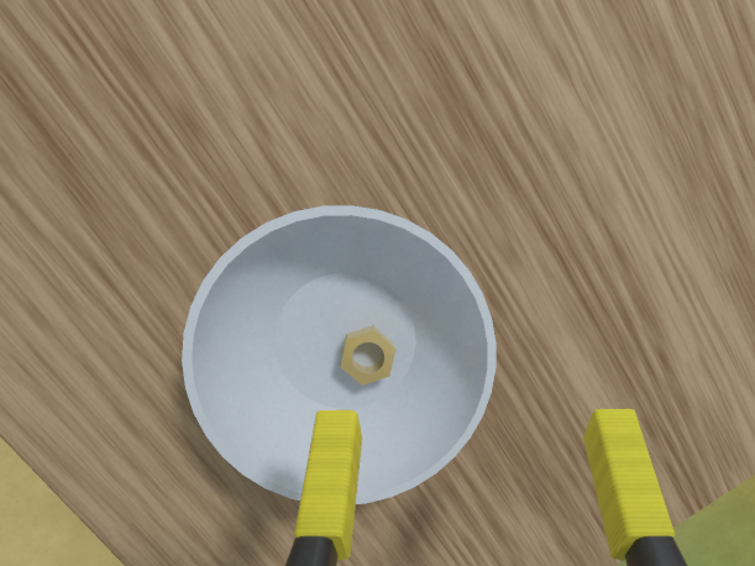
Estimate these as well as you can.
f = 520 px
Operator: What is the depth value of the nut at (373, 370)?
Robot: 0.203 m
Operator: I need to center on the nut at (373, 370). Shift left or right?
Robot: Left
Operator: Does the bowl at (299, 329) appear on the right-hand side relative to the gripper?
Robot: No
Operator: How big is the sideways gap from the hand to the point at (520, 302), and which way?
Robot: Right by 0.027 m
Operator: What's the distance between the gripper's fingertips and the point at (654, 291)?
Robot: 0.133 m
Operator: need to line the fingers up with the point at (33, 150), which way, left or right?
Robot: Left
